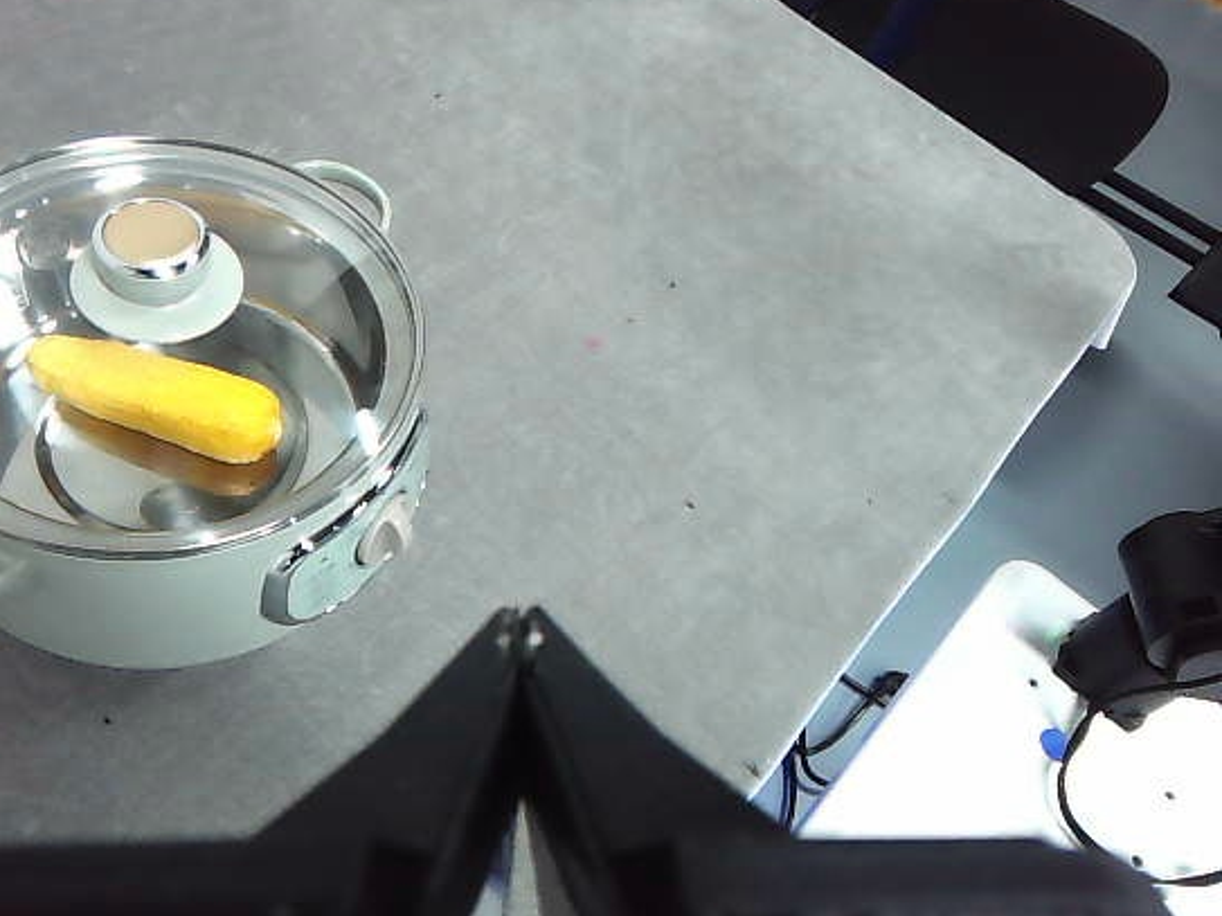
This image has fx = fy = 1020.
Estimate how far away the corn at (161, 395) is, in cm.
48.1
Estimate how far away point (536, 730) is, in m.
0.105
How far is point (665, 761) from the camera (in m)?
0.091
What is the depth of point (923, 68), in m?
1.503
